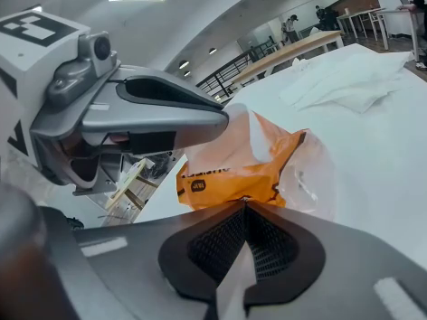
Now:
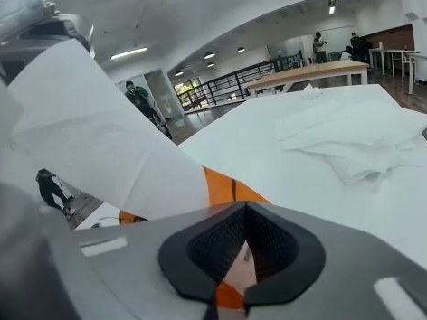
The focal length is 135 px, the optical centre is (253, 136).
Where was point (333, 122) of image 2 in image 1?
[330, 77]
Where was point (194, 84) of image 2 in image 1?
hidden
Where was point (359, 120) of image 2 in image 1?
[351, 70]
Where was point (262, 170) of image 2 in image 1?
[288, 128]
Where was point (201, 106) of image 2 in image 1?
hidden
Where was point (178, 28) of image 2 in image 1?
[146, 46]
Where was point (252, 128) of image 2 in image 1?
[260, 107]
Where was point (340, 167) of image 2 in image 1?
[351, 103]
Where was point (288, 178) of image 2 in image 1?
[313, 125]
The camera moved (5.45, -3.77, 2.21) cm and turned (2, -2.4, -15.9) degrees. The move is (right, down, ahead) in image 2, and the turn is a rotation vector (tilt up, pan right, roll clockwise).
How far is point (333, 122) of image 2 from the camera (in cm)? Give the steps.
In image 1: (330, 77)
Lens distortion: too large to triangulate
Estimated depth ≈ 21.5 cm
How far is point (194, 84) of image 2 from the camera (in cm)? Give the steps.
In image 1: hidden, so can't triangulate
Estimated depth ≈ 466.6 cm
